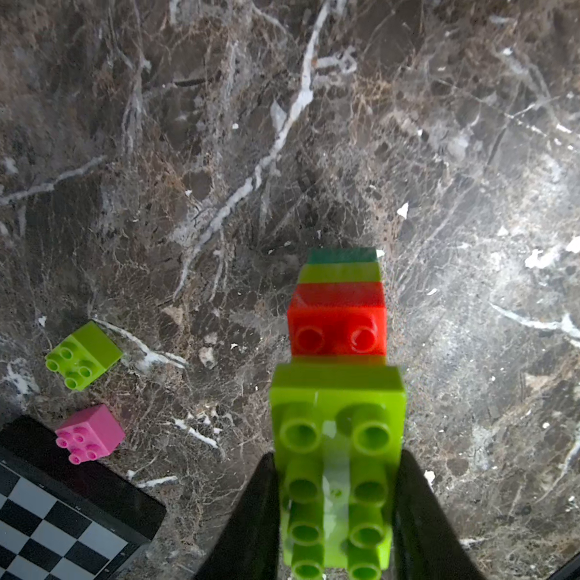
1. Figure out the distance from the fingertips to the long lime brick near 337,401.
A: 5.3 centimeters
B: 3.3 centimeters
B
2. Figure out the distance from the fingertips to the black-and-grey checkered board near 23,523.
A: 69.5 centimeters
B: 16.7 centimeters
C: 142.1 centimeters
D: 34.0 centimeters
D
3. Figure out the distance from the fingertips to the loose small lime brick near 84,355.
A: 10.9 centimeters
B: 38.0 centimeters
C: 5.9 centimeters
D: 20.4 centimeters
D
4. Figure out the distance from the fingertips to the small pink brick near 90,433.
A: 13.0 centimeters
B: 3.9 centimeters
C: 7.1 centimeters
D: 23.7 centimeters
D
